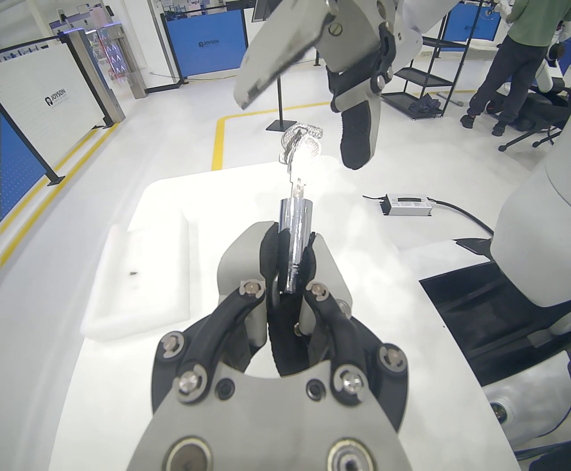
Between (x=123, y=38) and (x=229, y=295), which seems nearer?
(x=229, y=295)

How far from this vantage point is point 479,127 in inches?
83.15

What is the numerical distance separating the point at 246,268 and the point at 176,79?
538.4cm

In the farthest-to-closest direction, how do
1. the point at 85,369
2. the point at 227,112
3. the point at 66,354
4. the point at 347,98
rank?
1. the point at 227,112
2. the point at 66,354
3. the point at 85,369
4. the point at 347,98

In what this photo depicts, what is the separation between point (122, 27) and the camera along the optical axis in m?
3.249

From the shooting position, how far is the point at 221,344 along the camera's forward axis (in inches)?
2.75

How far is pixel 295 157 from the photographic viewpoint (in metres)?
0.126

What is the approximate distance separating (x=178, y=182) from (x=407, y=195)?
135.6cm

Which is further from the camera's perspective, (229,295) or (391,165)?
(391,165)

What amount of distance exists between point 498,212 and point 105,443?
205.7 centimetres

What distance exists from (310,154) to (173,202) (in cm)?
54.0

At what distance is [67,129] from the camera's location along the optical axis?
2.313m

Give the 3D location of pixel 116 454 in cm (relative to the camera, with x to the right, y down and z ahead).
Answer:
(-20.2, 27.8, 24.4)

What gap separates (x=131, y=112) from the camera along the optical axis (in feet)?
11.132

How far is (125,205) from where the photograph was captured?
1.659 metres

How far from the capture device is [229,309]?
77mm

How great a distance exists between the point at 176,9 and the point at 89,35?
1585mm

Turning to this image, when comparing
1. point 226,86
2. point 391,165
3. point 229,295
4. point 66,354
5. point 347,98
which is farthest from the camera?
point 226,86

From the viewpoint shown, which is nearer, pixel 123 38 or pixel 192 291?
pixel 192 291

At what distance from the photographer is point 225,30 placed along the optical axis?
370.9cm

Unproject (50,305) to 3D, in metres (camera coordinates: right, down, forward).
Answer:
(-1.256, 0.370, 1.112)

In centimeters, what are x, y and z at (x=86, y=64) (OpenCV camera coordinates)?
(-245.7, -230.7, 253.5)

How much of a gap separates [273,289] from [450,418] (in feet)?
1.083
